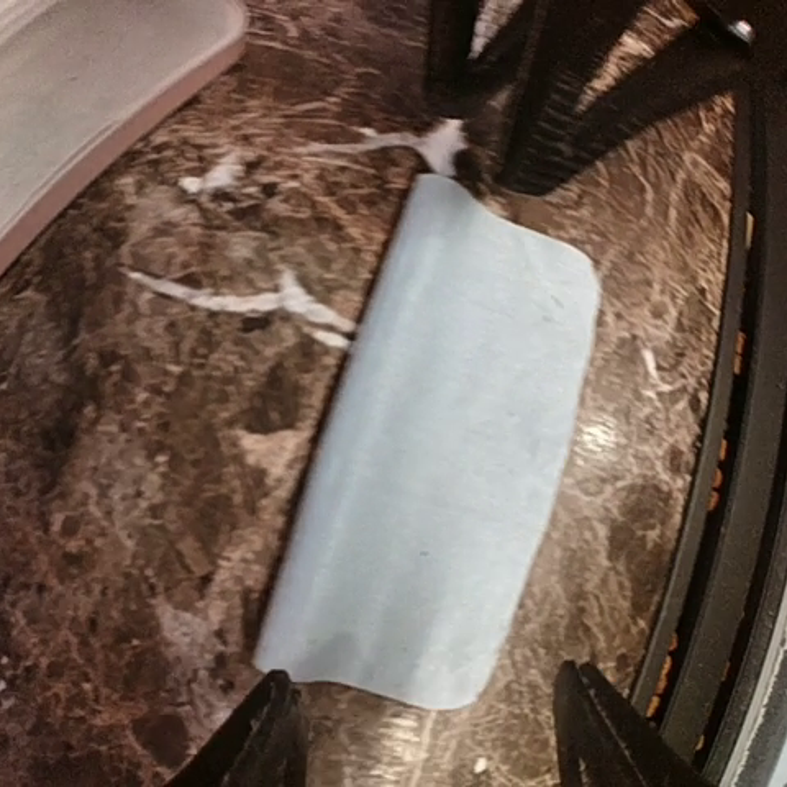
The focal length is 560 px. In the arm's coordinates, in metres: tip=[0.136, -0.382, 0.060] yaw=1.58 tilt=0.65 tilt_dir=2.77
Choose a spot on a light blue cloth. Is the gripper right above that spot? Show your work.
Light blue cloth: at (430, 492)
Going straight down, the gripper lands at: (382, 635)
Gap right in the image ≈ 0.013 m
Gap up in the image ≈ 0.038 m
Image right, in the arm's axes = (cos(yaw), sin(yaw)) = (cos(1.58), sin(1.58)) = (-0.009, 1.000)
Image up, in the arm's axes = (-sin(yaw), cos(yaw)) = (-1.000, -0.009)
Move = gap right × image right + gap up × image up = 0.013 × (-0.009, 1.000) + 0.038 × (-1.000, -0.009) = (-0.038, 0.013) m
New position = tip + move = (0.136, -0.382) + (-0.038, 0.013) = (0.098, -0.369) m
Length of the move = √((-0.038)² + 0.013²) = 0.040 m
Lined up (within 0.02 m)? 0.040 ≥ 0.02, so no
